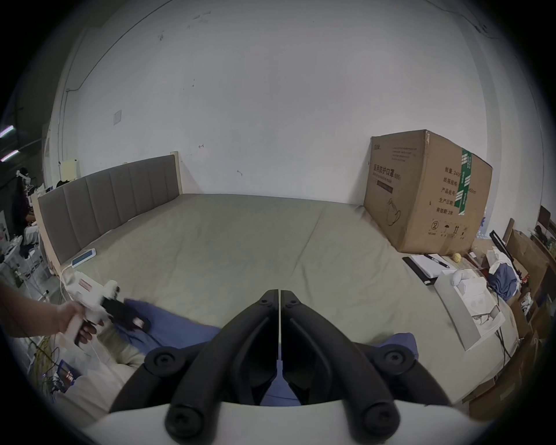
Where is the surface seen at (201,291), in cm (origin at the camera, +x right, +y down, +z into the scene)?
(-20.0, 17.9, 38.1)

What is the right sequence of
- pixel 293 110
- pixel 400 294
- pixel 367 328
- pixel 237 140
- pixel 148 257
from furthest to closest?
pixel 237 140 → pixel 293 110 → pixel 148 257 → pixel 400 294 → pixel 367 328

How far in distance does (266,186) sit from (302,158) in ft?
1.07

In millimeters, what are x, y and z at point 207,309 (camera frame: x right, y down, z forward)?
(-165, 204, 332)

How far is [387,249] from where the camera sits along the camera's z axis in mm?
577

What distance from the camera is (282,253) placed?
553mm

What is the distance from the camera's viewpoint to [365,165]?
997mm

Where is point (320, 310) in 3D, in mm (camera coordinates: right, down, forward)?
(100, 206, 345)

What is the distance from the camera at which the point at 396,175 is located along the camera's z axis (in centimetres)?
61.9

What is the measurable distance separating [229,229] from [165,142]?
119.2 cm

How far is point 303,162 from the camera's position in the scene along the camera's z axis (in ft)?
3.52

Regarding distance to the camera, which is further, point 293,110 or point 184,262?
point 293,110

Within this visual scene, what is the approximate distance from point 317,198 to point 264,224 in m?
0.56

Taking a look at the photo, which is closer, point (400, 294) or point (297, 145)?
point (400, 294)

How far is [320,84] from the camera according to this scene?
0.82 metres

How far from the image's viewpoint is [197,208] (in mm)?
946

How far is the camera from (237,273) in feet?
1.49

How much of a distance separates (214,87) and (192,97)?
0.709 feet

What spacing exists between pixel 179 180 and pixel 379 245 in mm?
1527

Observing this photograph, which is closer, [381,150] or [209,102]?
[381,150]

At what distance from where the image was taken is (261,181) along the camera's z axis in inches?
46.39

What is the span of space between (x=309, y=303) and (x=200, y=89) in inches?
60.13

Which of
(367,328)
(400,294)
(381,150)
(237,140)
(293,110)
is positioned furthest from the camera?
(237,140)
